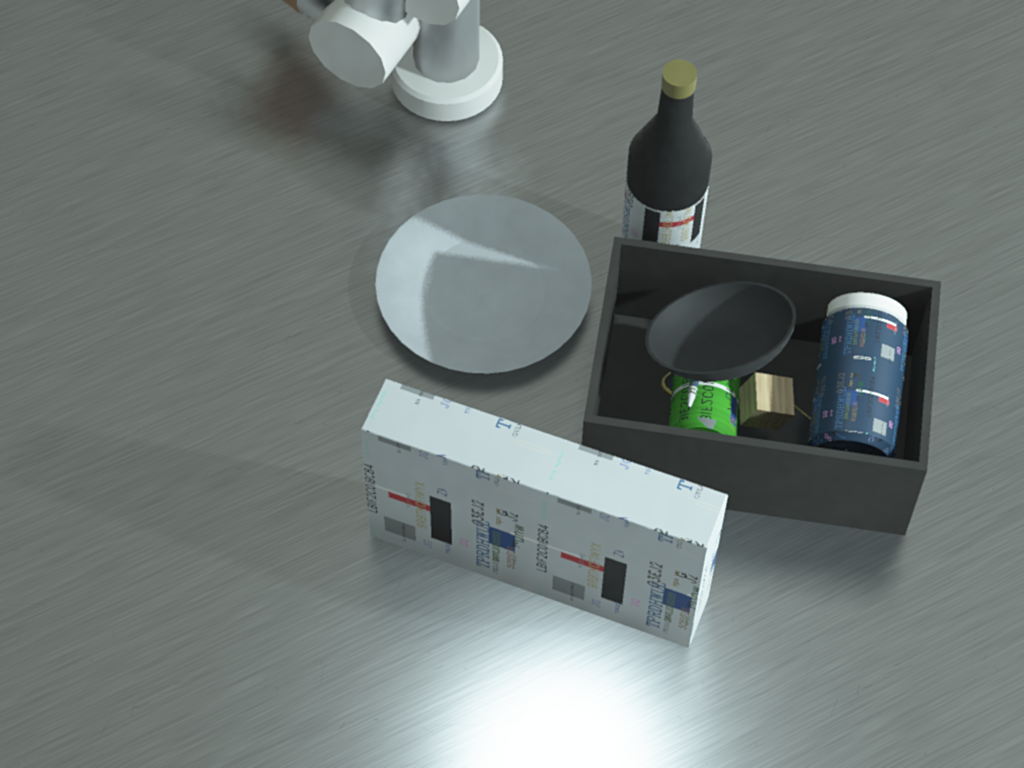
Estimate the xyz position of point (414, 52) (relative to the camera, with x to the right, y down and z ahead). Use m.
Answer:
(-0.098, -0.333, 2.270)

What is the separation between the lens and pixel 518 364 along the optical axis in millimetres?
2120

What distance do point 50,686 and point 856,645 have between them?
2.318ft

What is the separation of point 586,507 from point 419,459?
14.9cm

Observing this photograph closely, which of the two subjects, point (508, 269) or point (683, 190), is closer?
point (683, 190)

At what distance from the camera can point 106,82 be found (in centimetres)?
231.4

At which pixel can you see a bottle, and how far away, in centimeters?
[668,167], 200.9 centimeters

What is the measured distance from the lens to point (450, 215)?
2.21 meters

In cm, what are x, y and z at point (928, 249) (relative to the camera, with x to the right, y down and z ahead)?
(40.9, -13.2, 221.6)

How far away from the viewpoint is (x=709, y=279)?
2.09 meters

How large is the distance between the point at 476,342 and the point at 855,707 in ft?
1.63

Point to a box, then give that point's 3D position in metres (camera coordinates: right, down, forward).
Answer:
(540, 512), at (0.024, 0.107, 1.883)

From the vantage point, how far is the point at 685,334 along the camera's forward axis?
6.750 feet

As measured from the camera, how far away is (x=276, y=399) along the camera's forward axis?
2118 mm

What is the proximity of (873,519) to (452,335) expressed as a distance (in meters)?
0.43

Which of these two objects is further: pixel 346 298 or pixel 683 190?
pixel 346 298

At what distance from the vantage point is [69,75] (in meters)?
2.32

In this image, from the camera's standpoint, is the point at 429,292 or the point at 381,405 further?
the point at 429,292

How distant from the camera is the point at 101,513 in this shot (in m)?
2.05
